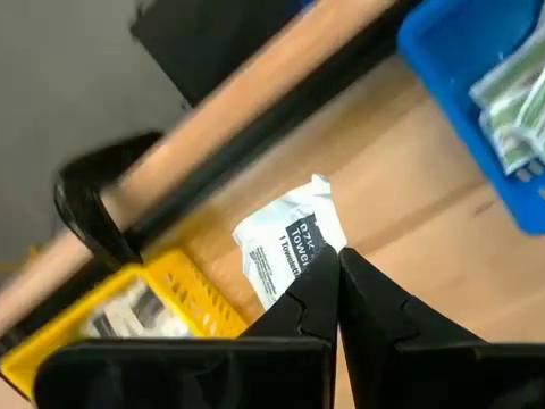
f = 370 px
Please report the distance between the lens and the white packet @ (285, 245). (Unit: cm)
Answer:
13.4 centimeters
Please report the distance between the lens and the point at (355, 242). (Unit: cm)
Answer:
24.0 centimeters
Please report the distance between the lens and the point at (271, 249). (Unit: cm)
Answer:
13.5 centimeters
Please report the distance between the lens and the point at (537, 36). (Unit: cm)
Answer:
17.0 centimeters
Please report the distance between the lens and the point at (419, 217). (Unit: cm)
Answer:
22.4 centimeters
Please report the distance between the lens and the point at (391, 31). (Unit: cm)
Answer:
19.1 centimeters
